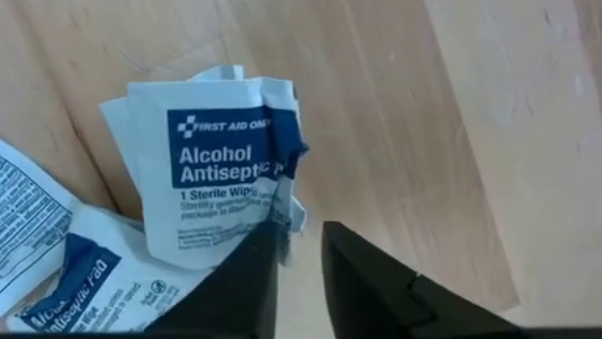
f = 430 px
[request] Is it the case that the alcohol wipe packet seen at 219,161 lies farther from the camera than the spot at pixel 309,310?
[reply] no
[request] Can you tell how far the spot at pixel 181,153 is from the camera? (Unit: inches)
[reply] 3.7 inches, roughly.
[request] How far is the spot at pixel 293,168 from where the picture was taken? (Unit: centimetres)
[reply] 9.9 centimetres, roughly.
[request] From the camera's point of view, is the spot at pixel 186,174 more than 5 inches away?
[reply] no
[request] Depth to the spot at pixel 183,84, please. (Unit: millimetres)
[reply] Around 90 millimetres.
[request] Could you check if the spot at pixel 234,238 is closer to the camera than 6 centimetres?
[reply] no
